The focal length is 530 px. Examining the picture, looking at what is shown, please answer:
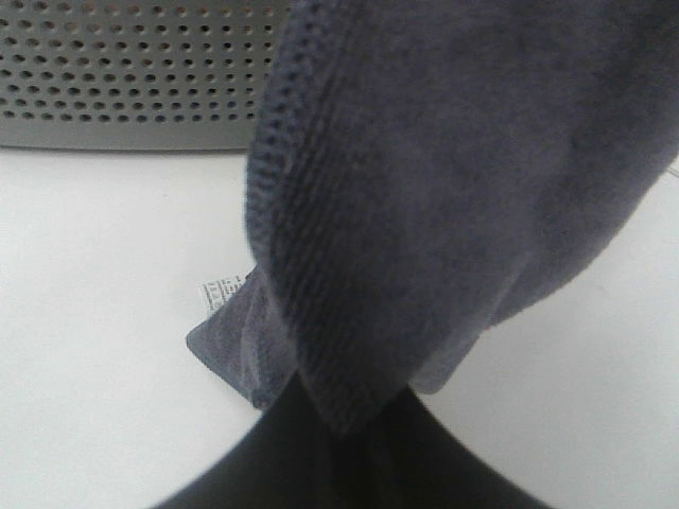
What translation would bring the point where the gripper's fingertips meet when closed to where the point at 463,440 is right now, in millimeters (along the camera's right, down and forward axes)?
(58, 66, 134)

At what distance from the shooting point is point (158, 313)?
260mm

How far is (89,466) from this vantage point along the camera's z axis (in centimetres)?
22.4

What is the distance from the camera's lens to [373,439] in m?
0.077

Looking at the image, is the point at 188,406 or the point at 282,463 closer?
the point at 282,463

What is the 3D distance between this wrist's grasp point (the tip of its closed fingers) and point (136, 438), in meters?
0.153

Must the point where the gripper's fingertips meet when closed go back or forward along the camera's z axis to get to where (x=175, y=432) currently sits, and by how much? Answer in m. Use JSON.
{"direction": "forward", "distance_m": 0.115}

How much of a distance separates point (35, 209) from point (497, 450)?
0.261m

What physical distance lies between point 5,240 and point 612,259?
0.334 meters

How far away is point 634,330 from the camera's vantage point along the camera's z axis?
0.299 meters

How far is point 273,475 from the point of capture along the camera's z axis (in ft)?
0.218

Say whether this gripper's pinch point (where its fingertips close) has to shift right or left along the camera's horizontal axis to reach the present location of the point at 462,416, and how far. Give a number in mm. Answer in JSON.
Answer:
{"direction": "right", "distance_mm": 60}

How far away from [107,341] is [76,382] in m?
0.021

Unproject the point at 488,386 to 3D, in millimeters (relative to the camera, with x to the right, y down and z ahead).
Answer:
(75, 76, 270)

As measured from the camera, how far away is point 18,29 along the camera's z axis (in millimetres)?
235

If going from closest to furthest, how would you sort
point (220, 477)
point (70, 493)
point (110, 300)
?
1. point (220, 477)
2. point (70, 493)
3. point (110, 300)

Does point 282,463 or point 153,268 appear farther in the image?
point 153,268

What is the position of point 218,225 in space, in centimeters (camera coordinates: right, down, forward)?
(-6.6, -0.6, 28.9)

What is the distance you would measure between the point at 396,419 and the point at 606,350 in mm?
250

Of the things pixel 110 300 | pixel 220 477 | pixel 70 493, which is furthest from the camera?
pixel 110 300

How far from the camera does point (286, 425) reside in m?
0.080

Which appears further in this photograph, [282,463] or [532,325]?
[532,325]

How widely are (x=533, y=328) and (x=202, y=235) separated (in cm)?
18.5

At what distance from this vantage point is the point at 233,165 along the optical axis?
310mm

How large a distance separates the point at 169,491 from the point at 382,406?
7.03 inches

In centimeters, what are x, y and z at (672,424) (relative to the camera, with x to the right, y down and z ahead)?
(17.1, 9.7, 27.5)

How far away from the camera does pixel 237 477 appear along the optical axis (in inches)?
2.59
